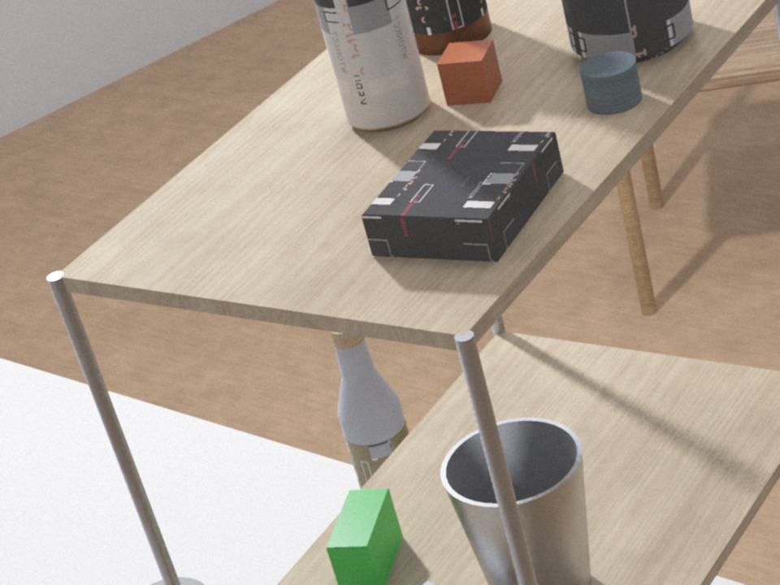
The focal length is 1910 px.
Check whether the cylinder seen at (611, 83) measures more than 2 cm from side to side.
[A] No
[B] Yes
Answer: B
